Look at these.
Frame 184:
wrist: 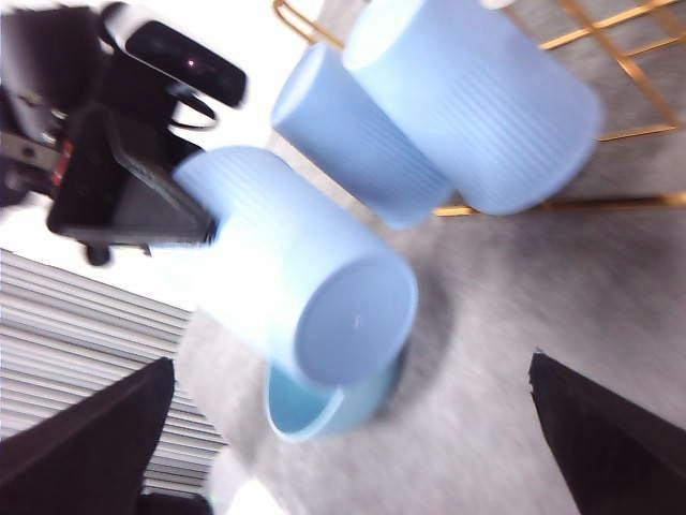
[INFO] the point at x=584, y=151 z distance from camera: 0.230m
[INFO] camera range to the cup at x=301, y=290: 0.187m
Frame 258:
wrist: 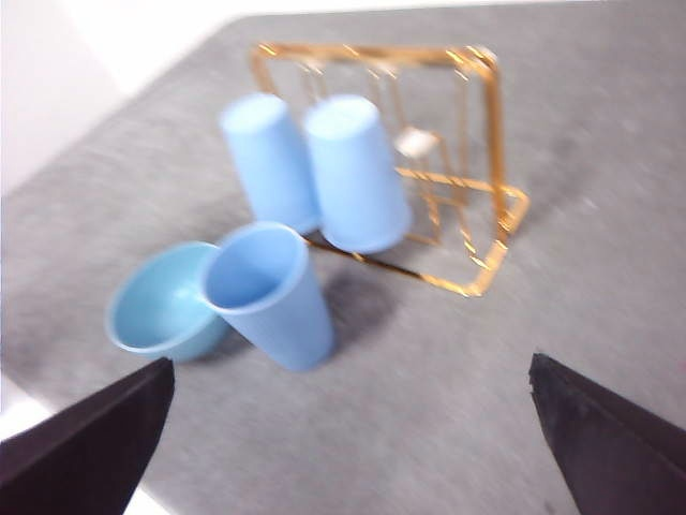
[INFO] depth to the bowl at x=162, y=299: 0.477m
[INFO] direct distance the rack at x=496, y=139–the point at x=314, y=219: 0.179m
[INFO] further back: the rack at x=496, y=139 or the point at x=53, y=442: the rack at x=496, y=139
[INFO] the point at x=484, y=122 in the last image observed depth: 0.556m
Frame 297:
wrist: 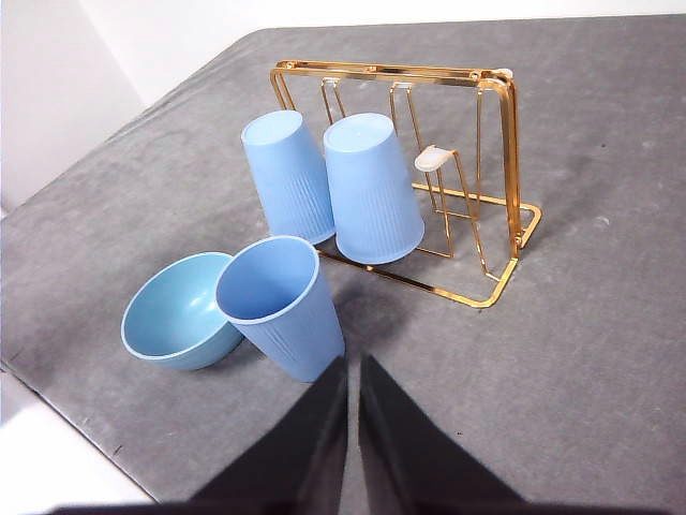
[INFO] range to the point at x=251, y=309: 0.384m
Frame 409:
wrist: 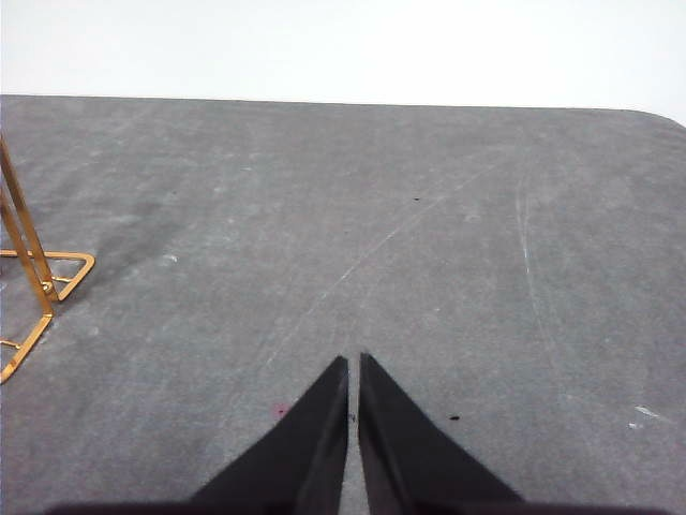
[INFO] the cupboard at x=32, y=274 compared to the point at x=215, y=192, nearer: the cupboard at x=32, y=274
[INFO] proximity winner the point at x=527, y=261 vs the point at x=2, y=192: the point at x=2, y=192
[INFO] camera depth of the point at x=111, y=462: 0.225m
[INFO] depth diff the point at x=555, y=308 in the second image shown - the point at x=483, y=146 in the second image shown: -0.153m
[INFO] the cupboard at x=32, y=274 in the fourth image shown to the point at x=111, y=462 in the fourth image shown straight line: 0.131m
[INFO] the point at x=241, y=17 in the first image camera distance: 0.965m
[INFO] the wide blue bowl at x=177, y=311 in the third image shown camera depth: 0.482m
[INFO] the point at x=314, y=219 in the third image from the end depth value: 0.454m
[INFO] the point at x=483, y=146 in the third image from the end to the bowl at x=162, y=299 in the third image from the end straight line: 0.371m
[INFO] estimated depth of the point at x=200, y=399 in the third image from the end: 0.416m
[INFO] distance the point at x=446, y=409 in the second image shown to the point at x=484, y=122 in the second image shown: 0.346m
